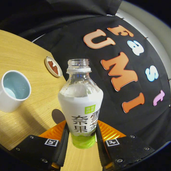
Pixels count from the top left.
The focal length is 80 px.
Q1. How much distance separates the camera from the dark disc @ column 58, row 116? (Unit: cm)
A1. Roughly 35.0 cm.

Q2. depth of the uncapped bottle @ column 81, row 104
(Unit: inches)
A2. Roughly 3.1 in.

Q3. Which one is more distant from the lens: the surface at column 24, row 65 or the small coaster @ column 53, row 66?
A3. The small coaster @ column 53, row 66.

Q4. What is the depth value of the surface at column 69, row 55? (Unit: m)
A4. Roughly 0.750 m.

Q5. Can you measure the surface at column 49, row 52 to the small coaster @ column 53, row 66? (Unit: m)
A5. Roughly 0.367 m.

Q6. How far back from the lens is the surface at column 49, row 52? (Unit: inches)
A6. Roughly 31.3 in.

